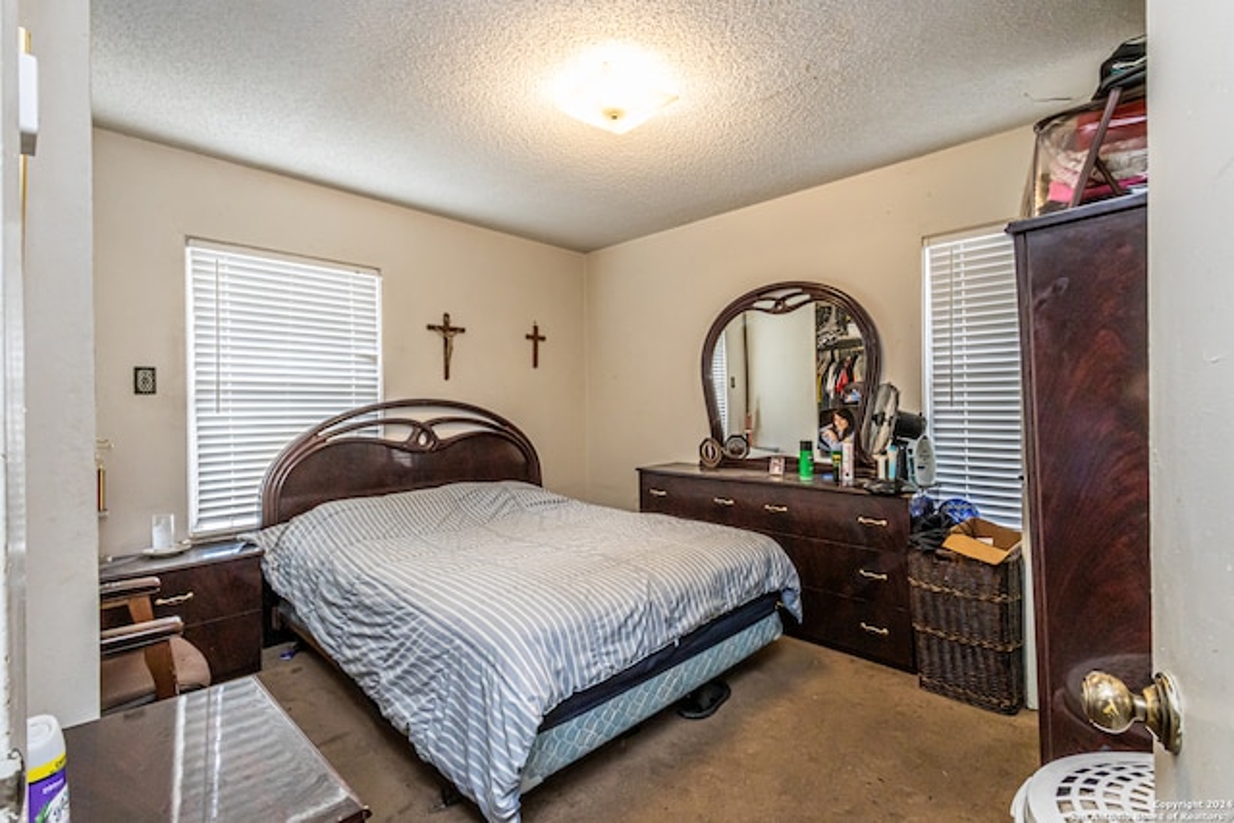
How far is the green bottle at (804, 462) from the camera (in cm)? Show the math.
Edges: (805, 439), (805, 480)
True size ≈ 23.7 cm
Size in pixels = 480 − 439 = 41 px
Focal length ≈ 570 px
Depth = focal length × true size / size in pixels = 570 × 23.7 / 41 = 329.5 cm
